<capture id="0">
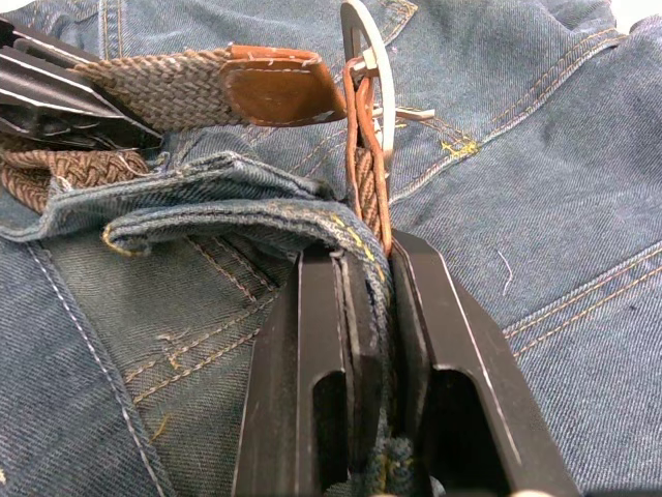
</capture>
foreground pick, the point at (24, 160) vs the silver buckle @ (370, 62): The silver buckle @ (370, 62)
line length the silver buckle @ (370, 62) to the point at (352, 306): 6.0 cm
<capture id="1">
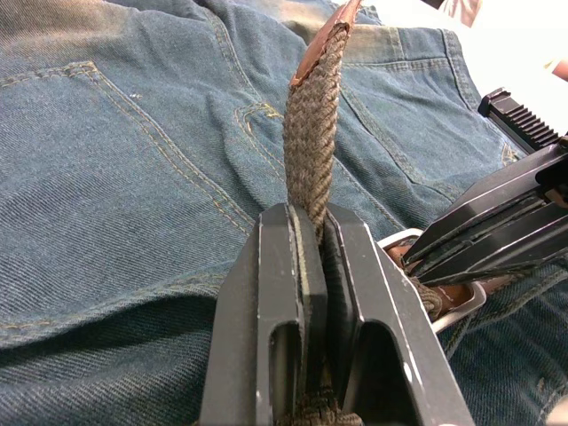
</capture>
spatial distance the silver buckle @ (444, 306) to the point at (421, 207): 8.2 cm
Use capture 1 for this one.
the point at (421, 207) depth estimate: 20.9 cm
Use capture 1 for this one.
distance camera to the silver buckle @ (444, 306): 14.0 cm
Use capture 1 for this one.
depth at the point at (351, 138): 24.0 cm
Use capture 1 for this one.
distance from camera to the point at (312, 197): 8.0 cm
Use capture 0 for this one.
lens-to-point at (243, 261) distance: 11.7 cm
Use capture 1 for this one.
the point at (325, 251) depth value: 7.4 cm
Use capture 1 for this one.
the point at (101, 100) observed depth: 20.9 cm
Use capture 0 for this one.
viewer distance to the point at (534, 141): 17.0 cm
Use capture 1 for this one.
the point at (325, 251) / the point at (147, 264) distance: 9.4 cm
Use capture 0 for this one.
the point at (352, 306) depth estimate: 6.6 cm
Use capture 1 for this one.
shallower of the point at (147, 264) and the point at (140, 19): The point at (147, 264)
